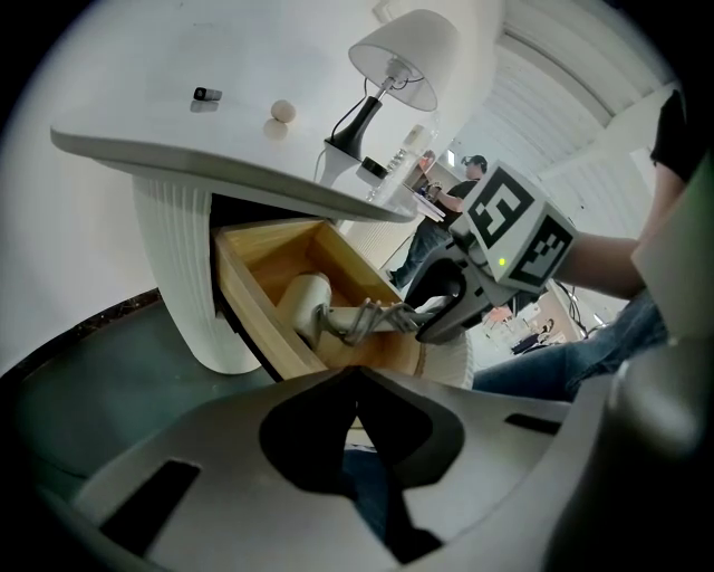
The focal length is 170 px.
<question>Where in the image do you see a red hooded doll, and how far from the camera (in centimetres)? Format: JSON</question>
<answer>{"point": null, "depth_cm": null}</answer>
<question>the depth at the surface at column 211, row 341? (Unit: centimetres) Format: JSON</question>
<answer>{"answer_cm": 29.7}</answer>
<question>Does the photo show an open wooden drawer? Format: JSON</question>
<answer>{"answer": true}</answer>
